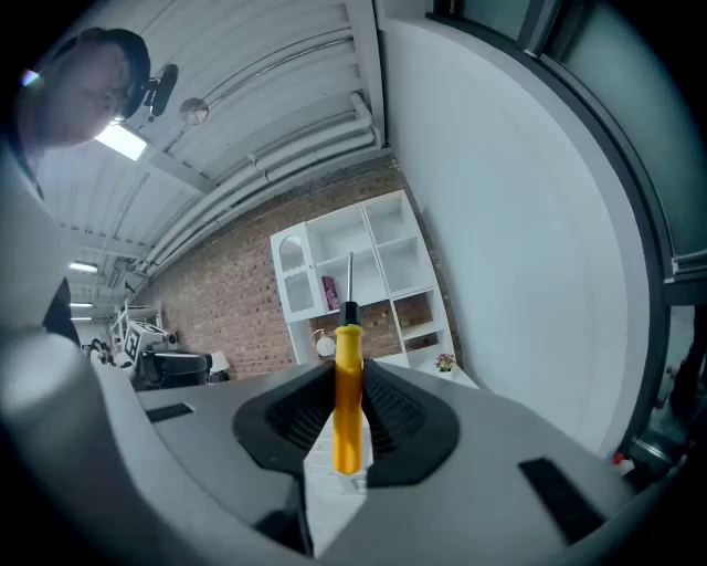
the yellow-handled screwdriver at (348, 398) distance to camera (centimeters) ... 9.8
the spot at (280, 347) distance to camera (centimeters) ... 142.3
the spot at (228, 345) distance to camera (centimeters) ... 153.2
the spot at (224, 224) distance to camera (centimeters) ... 172.0
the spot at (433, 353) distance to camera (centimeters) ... 108.6
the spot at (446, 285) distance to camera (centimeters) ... 121.5
